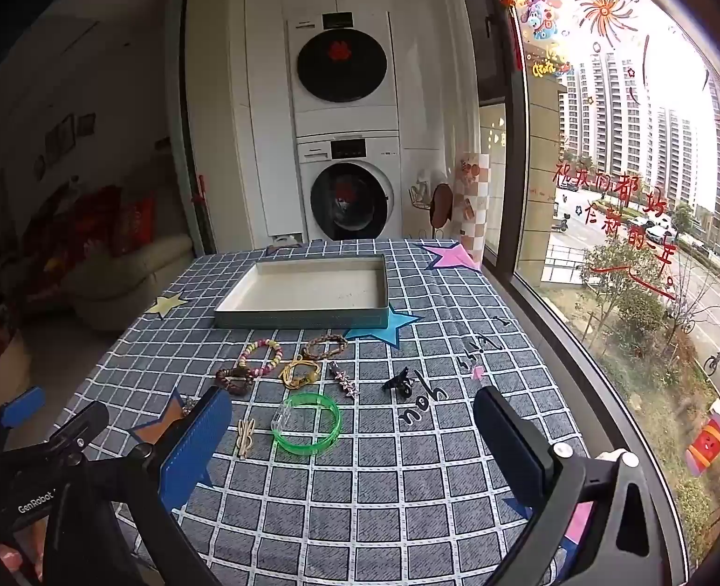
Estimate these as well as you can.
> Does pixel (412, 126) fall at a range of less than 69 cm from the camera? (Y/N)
N
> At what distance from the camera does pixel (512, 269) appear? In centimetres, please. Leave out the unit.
135.7
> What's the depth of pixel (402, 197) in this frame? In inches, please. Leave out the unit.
65.5
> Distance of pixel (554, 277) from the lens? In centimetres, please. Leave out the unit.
106.7
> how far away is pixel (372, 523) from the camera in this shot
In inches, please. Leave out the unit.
7.6
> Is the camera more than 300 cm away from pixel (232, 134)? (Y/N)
N
